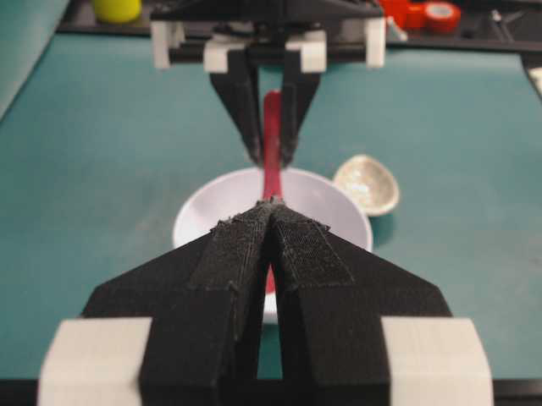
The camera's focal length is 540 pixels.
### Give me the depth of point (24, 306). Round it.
29 centimeters.

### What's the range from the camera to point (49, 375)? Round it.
7 centimeters.

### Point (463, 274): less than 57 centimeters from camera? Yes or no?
Yes.

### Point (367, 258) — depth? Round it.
10 centimeters.

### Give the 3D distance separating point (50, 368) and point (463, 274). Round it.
28 centimeters.

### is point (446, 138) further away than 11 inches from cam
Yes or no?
Yes.

